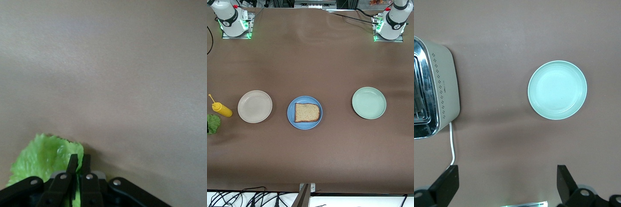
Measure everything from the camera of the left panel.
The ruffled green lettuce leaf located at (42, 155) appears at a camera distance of 15.8 cm.
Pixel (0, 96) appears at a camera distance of 16.8 cm.
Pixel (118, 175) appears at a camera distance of 16.6 cm.
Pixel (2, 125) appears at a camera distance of 16.9 cm.
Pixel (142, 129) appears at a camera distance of 16.3 cm.
